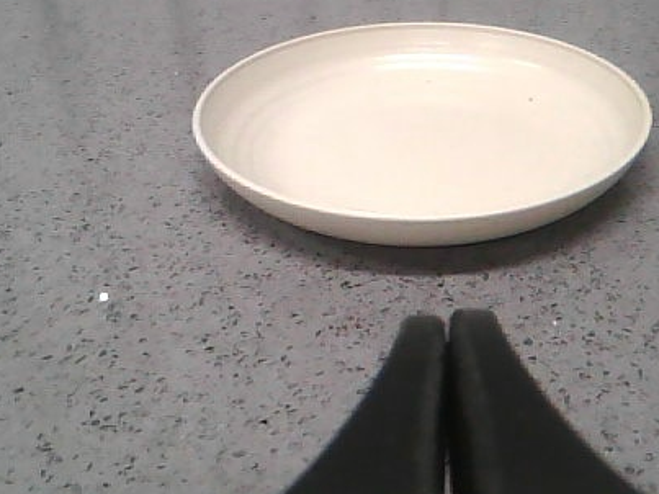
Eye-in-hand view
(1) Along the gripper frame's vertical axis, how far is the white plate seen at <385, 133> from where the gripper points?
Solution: Down 5.4 centimeters.
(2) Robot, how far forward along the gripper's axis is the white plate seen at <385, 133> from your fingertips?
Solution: 25.6 centimeters.
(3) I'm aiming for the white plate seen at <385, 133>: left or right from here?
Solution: Left.
